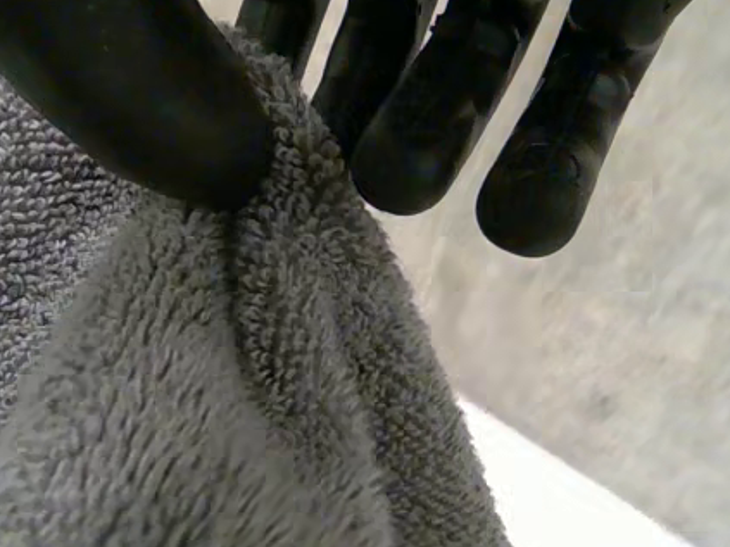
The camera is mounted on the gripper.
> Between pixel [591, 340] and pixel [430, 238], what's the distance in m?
Around 0.187 meters, point to point.
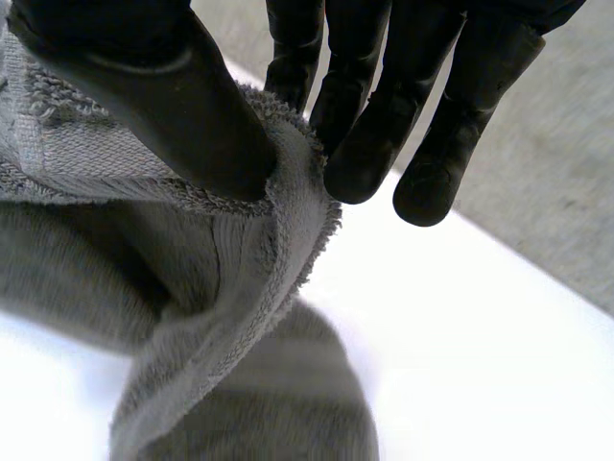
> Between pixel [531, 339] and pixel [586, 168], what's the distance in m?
Around 0.264 meters, point to point.
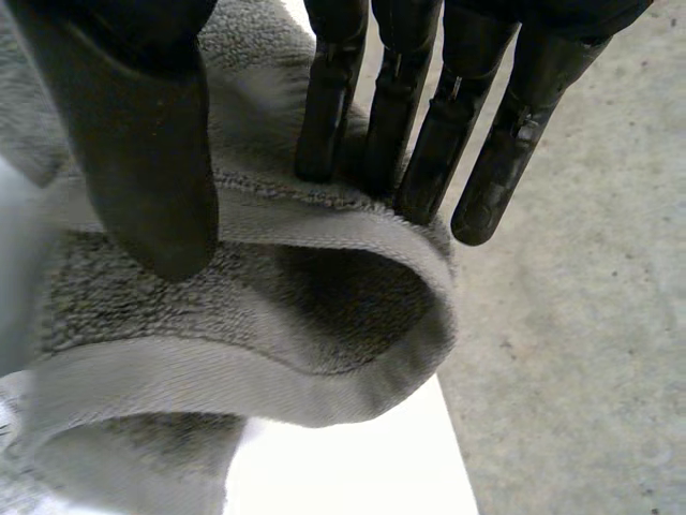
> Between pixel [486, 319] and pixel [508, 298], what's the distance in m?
Around 0.042 meters, point to point.
